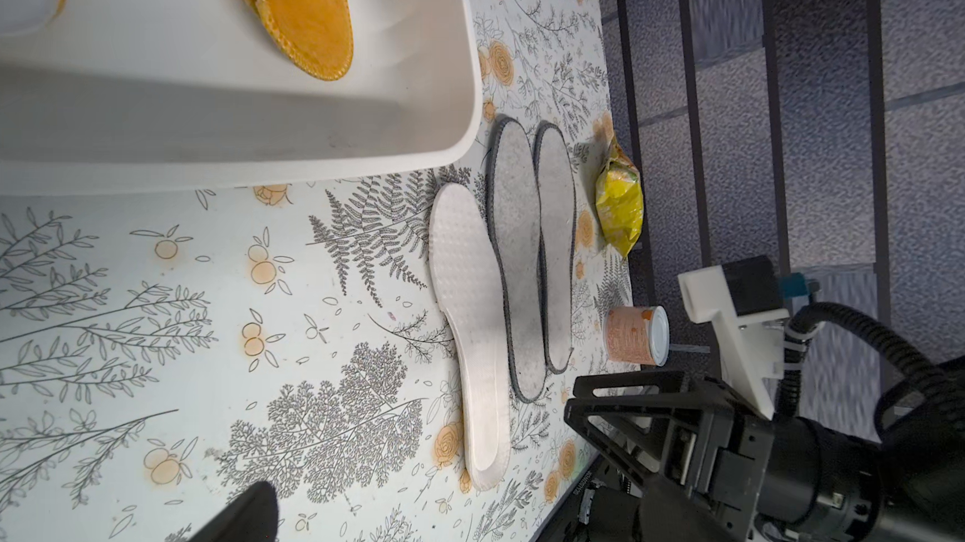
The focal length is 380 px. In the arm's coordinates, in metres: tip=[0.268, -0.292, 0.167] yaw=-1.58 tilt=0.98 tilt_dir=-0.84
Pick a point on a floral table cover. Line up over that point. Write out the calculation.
Floral table cover: at (165, 349)
Where the gripper would land: (247, 415)
Offset right in the image ≈ -0.036 m
Offset up in the image ≈ 0.033 m
Image right, in the arm's axes = (cos(yaw), sin(yaw)) = (cos(-1.58), sin(-1.58)) = (-0.009, -1.000)
Image up, in the arm's axes = (-sin(yaw), cos(yaw)) = (1.000, -0.009)
Move = offset right × image right + offset up × image up = -0.036 × (-0.009, -1.000) + 0.033 × (1.000, -0.009) = (0.033, 0.036) m
New position = tip + move = (0.268, -0.292) + (0.033, 0.036) = (0.301, -0.256) m
Length of the move = √(0.033² + 0.036²) = 0.049 m
Lined up before the move (within 0.02 m)? 0.049 ≥ 0.02, so no
